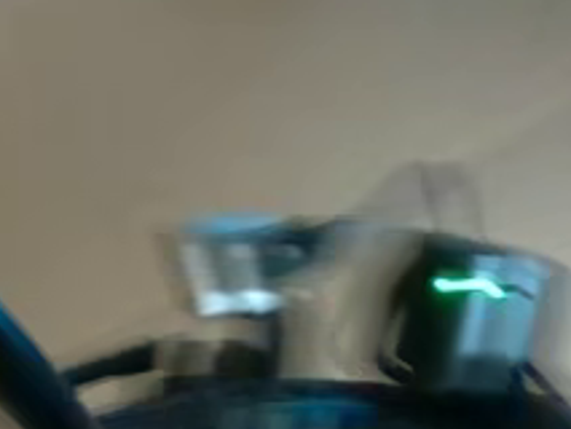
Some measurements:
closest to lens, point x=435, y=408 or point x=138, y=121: point x=435, y=408
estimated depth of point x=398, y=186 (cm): 97.6
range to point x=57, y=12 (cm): 93.2
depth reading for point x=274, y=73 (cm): 95.4
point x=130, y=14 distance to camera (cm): 93.7
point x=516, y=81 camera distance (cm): 97.1
